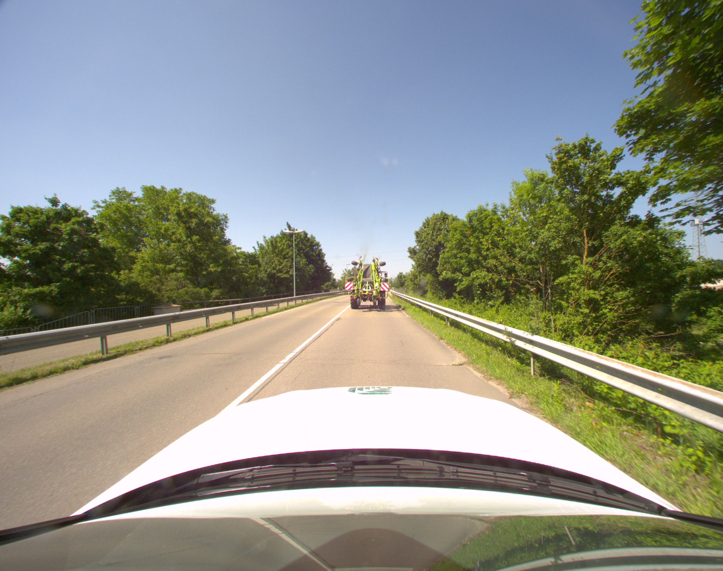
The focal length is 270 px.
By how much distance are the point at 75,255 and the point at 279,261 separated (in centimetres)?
2122

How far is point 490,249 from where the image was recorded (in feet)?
49.3

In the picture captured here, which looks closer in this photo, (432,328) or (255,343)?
(255,343)

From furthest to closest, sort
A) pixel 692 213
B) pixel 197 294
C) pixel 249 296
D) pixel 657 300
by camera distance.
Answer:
pixel 249 296 → pixel 197 294 → pixel 657 300 → pixel 692 213

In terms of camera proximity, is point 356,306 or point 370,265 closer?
point 370,265

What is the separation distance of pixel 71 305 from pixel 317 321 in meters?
12.9

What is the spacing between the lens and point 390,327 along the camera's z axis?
9.94 metres

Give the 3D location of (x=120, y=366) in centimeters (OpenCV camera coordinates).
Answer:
(-488, 161, 537)

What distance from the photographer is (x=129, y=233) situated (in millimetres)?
34289

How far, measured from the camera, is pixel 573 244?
10565mm

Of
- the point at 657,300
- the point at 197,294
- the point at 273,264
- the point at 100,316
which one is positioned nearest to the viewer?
the point at 657,300

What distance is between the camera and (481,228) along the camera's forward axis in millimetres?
17834

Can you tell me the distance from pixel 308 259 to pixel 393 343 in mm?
39778

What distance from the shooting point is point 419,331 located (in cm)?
915

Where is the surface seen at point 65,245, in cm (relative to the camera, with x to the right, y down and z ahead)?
(-1541, -193, 1382)

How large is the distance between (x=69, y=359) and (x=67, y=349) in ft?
9.28

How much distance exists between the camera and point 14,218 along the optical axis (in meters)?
13.6

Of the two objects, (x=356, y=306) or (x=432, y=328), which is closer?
(x=432, y=328)

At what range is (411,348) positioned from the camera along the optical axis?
6664 millimetres

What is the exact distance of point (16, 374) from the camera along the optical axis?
5259 millimetres

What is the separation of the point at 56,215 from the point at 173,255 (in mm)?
7711

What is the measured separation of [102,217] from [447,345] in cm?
4250

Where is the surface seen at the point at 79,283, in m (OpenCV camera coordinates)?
(-14.86, -0.05, 14.02)
